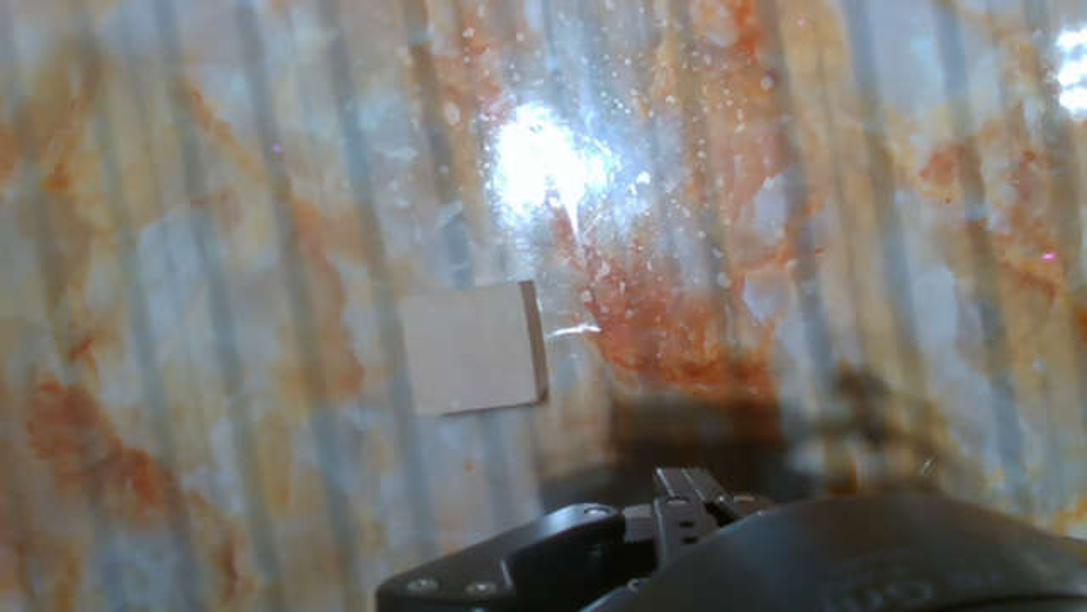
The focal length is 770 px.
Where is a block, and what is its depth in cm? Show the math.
Location: (473, 337)
Edge pixels: (466, 292), (482, 408)
Size in the image = √((482 − 466)² + (408 − 292)²) = 117 px
Physical size ≈ 5.5 cm
Distance from the camera = focal length × physical size / size in the image = 770 × 5.5 / 117 = 36.2 cm
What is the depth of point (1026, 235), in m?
0.40
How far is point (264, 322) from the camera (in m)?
0.42
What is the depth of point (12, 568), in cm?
43.6
